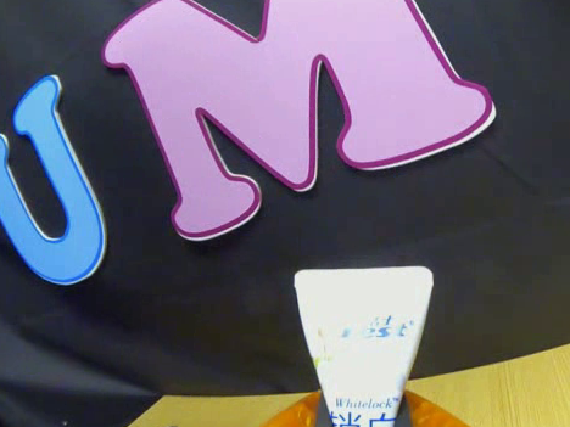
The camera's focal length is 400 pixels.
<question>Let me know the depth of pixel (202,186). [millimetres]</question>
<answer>About 425 mm</answer>
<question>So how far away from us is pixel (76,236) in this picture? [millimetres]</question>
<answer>About 517 mm</answer>
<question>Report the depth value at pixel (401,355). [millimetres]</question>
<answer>About 117 mm</answer>
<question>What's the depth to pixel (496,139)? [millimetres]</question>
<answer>About 319 mm</answer>
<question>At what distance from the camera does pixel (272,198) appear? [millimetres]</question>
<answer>About 410 mm</answer>
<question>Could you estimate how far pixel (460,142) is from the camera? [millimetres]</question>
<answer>About 330 mm</answer>
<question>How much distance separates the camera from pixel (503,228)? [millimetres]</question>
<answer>About 349 mm</answer>
